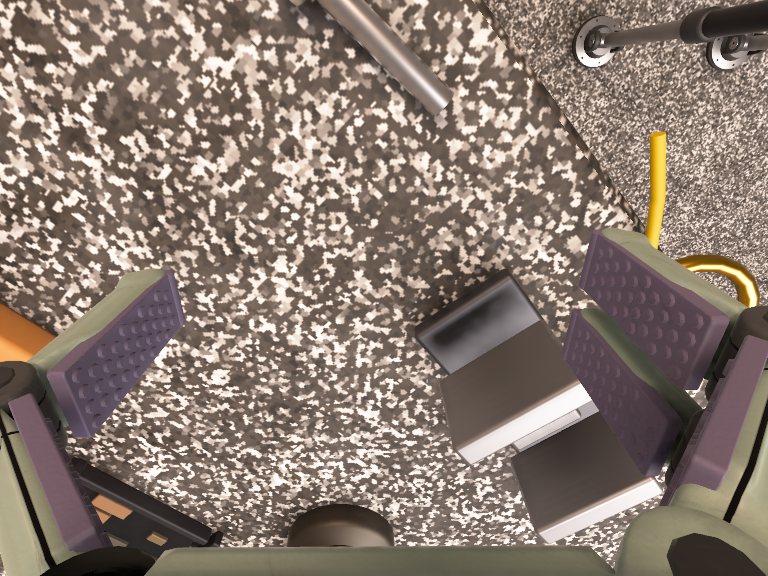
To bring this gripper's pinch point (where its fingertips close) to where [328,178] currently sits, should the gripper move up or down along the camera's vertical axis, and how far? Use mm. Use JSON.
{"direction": "up", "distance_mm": 69}

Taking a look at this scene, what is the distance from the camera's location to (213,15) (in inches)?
8.68

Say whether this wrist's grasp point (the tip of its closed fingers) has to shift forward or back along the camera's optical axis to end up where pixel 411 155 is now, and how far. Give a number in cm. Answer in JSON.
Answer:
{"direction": "forward", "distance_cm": 12.5}

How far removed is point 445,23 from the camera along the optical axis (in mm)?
225

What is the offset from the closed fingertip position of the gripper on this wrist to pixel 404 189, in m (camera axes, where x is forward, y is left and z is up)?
(0.134, -0.014, 0.064)

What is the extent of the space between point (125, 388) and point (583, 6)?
1.102 m

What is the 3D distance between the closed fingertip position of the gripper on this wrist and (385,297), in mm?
168

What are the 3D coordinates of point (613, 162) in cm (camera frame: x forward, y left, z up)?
(103.3, -55.8, 30.5)

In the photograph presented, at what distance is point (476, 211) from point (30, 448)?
24.7cm

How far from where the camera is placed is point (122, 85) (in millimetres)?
234

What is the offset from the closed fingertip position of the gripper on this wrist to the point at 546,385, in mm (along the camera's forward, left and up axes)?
(93, -87, -49)

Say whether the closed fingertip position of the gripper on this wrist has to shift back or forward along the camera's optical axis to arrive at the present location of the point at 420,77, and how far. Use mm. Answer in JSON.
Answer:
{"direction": "forward", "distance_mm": 92}

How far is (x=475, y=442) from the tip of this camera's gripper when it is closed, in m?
0.138

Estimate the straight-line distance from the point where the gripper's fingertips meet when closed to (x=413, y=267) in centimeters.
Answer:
16.0

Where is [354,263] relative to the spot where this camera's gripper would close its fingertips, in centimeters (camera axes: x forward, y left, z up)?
(15.6, 1.8, 1.9)

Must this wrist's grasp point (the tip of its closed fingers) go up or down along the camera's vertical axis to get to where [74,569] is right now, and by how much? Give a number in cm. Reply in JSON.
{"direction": "down", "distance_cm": 3.0}

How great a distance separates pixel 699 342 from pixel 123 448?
1.348ft

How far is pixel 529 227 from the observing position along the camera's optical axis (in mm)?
278

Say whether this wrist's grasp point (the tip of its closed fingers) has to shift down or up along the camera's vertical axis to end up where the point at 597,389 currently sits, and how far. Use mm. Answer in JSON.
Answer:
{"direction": "down", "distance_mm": 26}

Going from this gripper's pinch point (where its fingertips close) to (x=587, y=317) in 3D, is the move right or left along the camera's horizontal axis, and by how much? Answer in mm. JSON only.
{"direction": "right", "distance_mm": 62}
